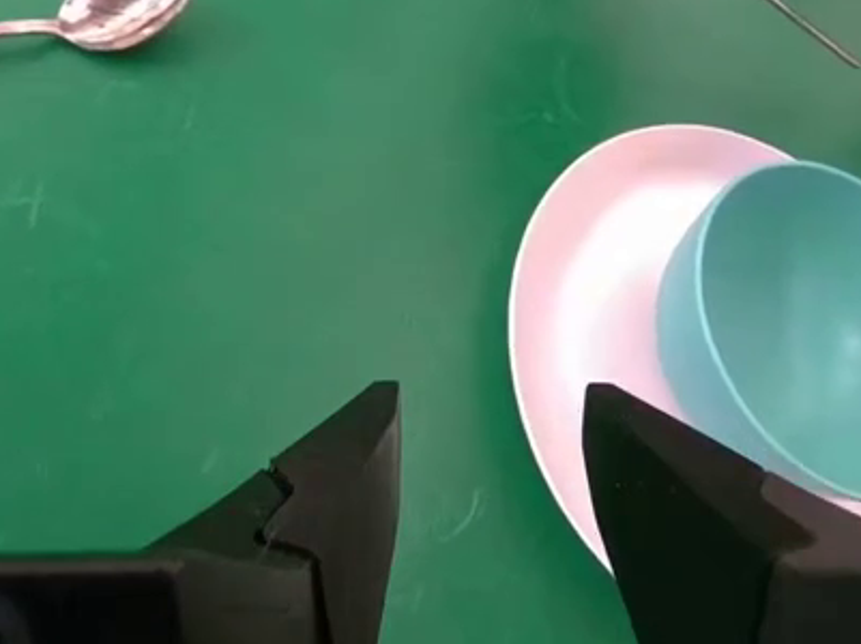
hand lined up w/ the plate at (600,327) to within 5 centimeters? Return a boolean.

false

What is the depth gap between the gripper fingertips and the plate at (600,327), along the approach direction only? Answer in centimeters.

23.1

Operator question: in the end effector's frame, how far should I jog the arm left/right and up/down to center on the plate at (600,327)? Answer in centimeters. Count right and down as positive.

[7.5, 8.3]

